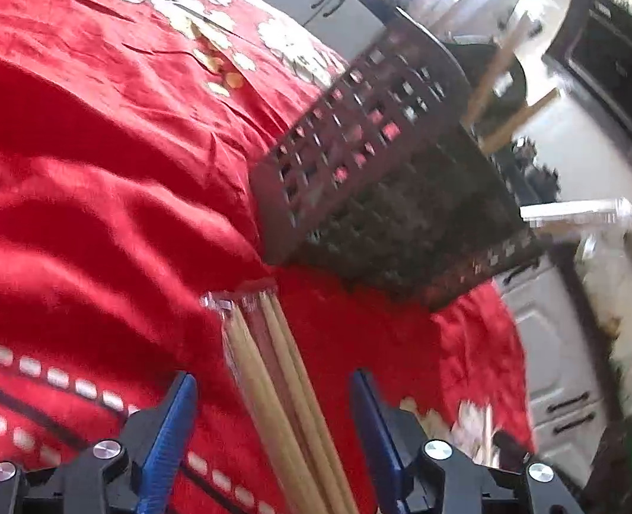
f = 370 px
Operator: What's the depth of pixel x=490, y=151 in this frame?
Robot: Approximately 0.210m
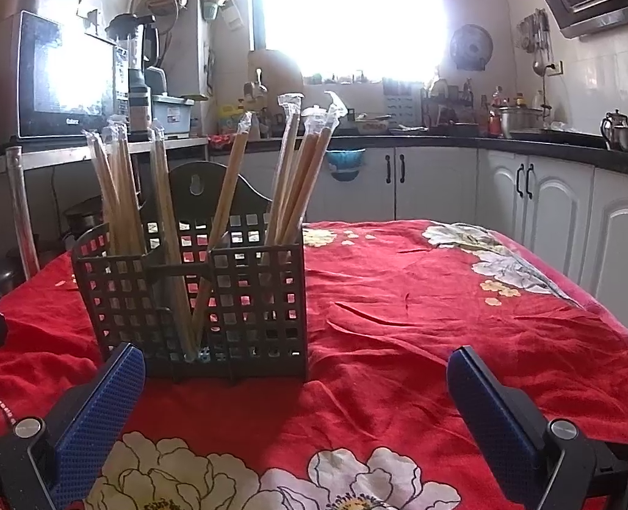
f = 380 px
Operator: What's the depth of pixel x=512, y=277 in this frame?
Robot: Approximately 0.413m
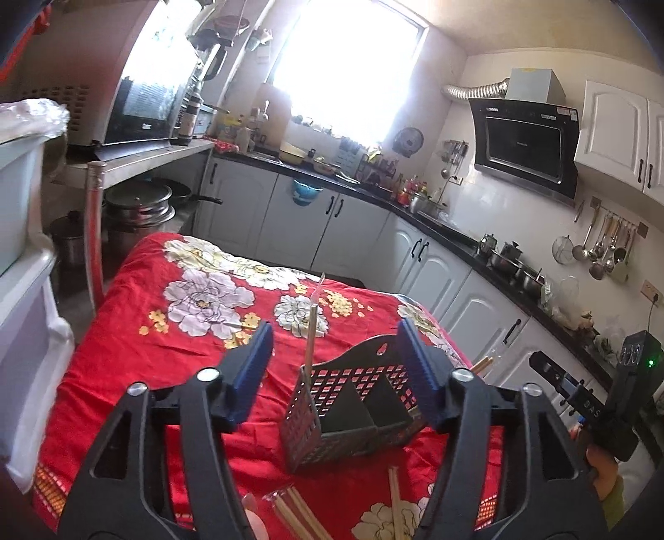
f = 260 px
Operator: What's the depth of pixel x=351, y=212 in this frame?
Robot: Approximately 1.664m
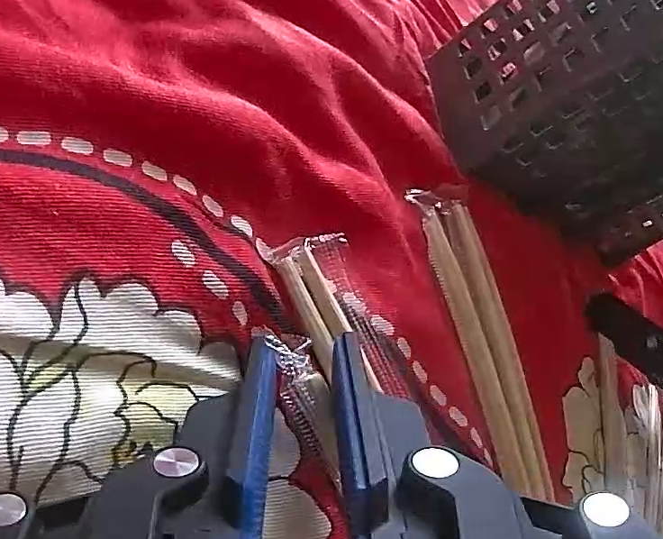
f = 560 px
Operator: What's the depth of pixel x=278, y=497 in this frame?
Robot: Approximately 0.104m
